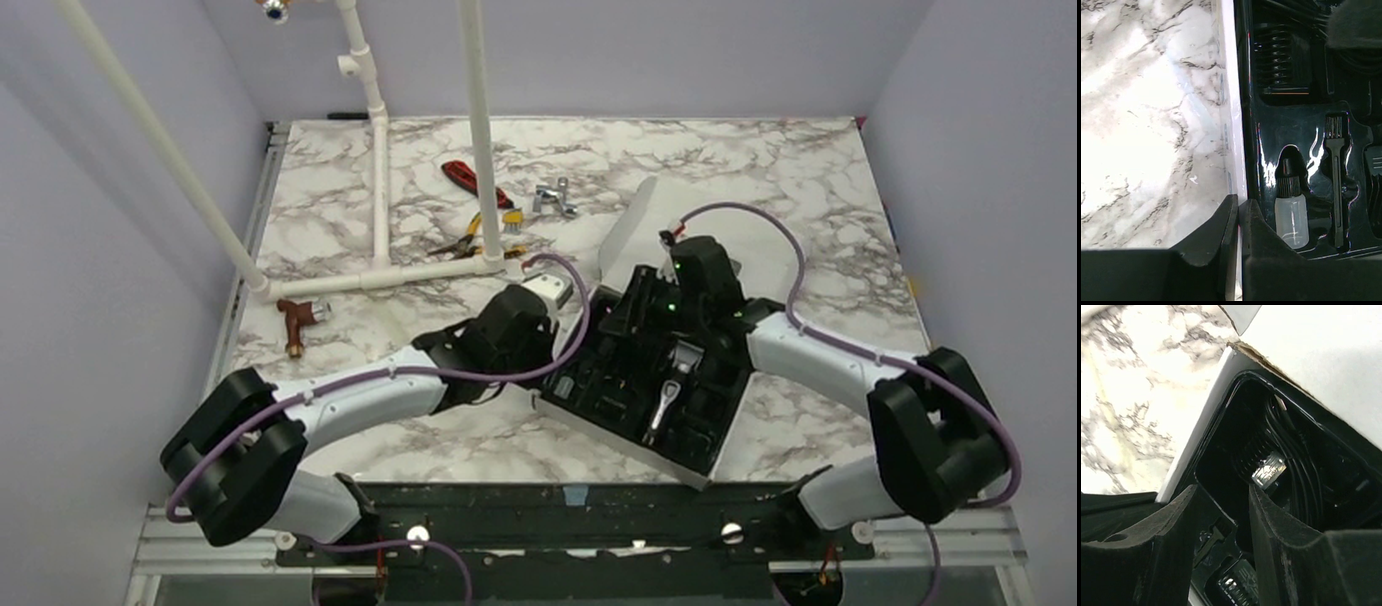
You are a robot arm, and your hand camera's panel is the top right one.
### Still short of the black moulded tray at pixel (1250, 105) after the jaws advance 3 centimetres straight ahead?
Yes

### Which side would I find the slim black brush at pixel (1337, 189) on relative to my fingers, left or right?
right

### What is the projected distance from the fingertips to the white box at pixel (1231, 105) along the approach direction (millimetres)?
43

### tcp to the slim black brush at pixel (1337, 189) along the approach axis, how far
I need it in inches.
0.8

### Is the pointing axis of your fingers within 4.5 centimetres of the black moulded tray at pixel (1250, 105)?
Yes

